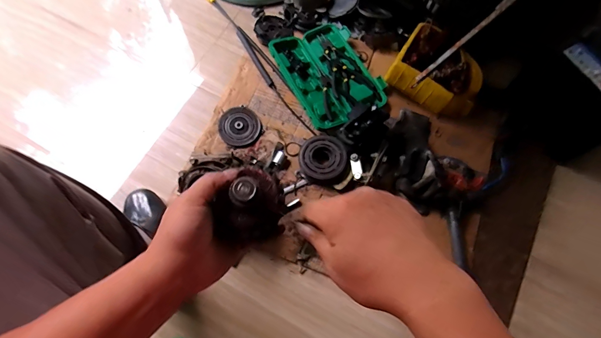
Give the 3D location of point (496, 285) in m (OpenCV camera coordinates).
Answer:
(0.428, 0.253, 0.743)

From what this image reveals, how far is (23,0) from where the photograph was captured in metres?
1.11

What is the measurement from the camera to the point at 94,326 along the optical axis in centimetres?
26.7

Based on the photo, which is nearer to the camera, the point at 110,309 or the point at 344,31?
the point at 110,309

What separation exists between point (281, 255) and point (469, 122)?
0.59 m

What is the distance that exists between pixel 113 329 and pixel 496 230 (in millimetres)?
799

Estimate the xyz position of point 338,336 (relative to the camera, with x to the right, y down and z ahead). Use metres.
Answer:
(0.082, 0.364, 0.741)

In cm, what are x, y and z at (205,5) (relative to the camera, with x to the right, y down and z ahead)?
(-29.2, -50.0, 104.4)

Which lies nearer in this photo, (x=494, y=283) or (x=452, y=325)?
(x=452, y=325)

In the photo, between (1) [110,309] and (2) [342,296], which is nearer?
(1) [110,309]

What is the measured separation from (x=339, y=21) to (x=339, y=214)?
0.88 metres

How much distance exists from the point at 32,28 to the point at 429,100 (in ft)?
4.47

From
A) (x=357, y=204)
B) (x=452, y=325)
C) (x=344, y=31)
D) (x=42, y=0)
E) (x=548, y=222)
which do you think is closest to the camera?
(x=452, y=325)

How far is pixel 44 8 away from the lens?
1195mm

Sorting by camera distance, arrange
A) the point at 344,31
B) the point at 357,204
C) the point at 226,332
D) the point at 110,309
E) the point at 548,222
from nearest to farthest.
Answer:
1. the point at 357,204
2. the point at 110,309
3. the point at 226,332
4. the point at 548,222
5. the point at 344,31

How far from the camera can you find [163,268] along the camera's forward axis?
11.37 inches

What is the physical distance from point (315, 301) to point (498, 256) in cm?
42.5

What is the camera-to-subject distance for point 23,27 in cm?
118.7

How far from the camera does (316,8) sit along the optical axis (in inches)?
38.66

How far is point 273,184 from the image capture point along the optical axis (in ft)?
1.15

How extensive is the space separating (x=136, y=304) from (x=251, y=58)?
779mm

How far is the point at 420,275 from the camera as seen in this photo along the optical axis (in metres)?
0.22

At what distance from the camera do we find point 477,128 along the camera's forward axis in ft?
2.89
